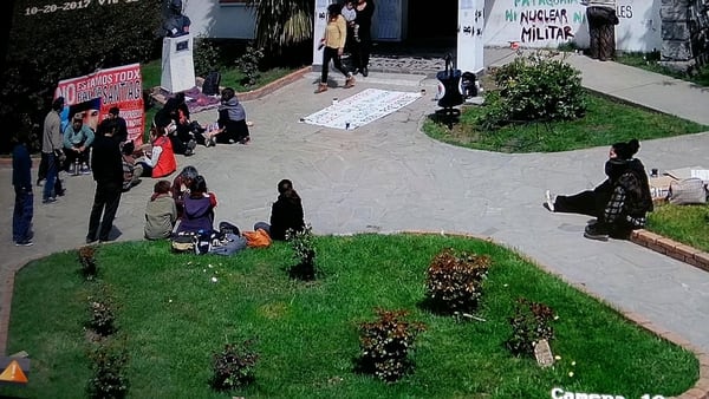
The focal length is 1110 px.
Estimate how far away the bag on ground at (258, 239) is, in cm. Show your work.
Endpoints: (243, 236), (270, 236)
Real size: about 30.7 cm
Size in pixels = 270 - 243 = 27 px
Distance from the camera = focal length * real size / size in pixels = 1110 * 30.7 / 27 = 1262.1 cm
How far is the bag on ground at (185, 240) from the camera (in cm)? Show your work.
Endpoints: (170, 243), (196, 243)
Real size: about 29.4 cm
Size in pixels = 196 - 170 = 26 px
Distance from the camera = focal length * real size / size in pixels = 1110 * 29.4 / 26 = 1255.2 cm
